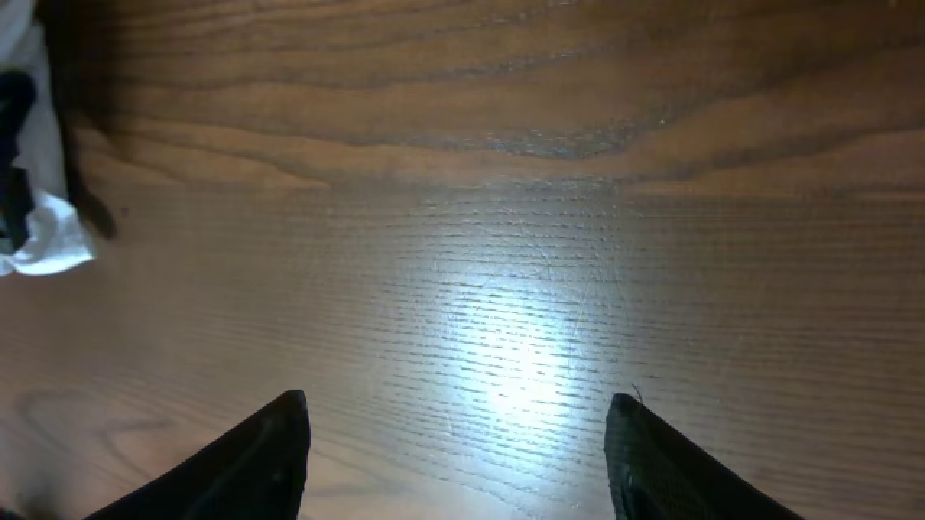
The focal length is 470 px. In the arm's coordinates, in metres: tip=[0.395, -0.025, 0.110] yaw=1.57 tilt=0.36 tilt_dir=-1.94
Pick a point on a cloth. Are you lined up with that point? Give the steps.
Cloth: at (55, 250)
Going straight down, the gripper lands at: (553, 260)
Gap right in the picture ~ -0.281 m
Gap up in the picture ~ -0.015 m (measured in the arm's xy plane; from this camera angle, the point appears above the landing spot)
Picture right, in the arm's axes = (cos(yaw), sin(yaw)) = (cos(1.57), sin(1.57)) = (0.001, 1.000)
Picture up, in the arm's axes = (-sin(yaw), cos(yaw)) = (-1.000, 0.001)
Move = gap right * picture right + gap up * picture up = -0.281 * (0.001, 1.000) + (-0.015) * (-1.000, 0.001) = (0.015, -0.281) m
Goal = tip + move = (0.395, -0.025) + (0.015, -0.281) = (0.410, -0.306) m
Length of the move = sqrt(0.015**2 + (-0.281)**2) = 0.281 m
Lined up (within 0.02 m)? 0.281 >= 0.02, so no
